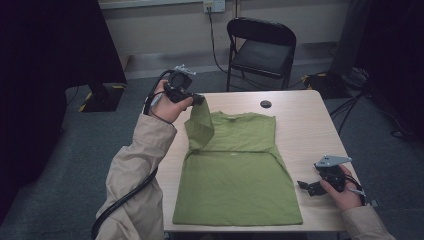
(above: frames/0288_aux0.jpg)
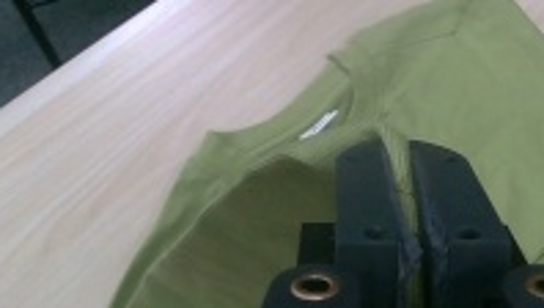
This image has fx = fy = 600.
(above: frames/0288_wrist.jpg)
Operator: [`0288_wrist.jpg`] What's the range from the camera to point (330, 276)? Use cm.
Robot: It's about 7.3 cm away.
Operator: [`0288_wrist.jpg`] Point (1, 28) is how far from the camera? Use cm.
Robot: It's about 132.6 cm away.
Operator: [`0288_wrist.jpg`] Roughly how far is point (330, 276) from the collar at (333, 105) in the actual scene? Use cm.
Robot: My estimate is 32.4 cm.
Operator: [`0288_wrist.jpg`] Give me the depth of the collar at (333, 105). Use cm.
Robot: Estimated at 39.3 cm.
